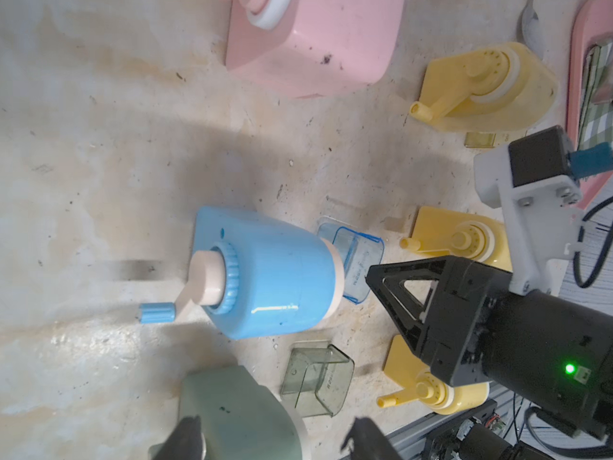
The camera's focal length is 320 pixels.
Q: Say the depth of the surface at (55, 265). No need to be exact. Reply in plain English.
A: The scene depth at the surface at (55, 265) is 6 in.
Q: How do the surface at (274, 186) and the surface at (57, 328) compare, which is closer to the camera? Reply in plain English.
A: Depth-wise, of the surface at (274, 186) and the surface at (57, 328), the nearer is the surface at (57, 328).
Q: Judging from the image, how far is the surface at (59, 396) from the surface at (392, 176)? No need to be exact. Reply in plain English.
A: distance from the surface at (59, 396) to the surface at (392, 176) is roughly 12 in
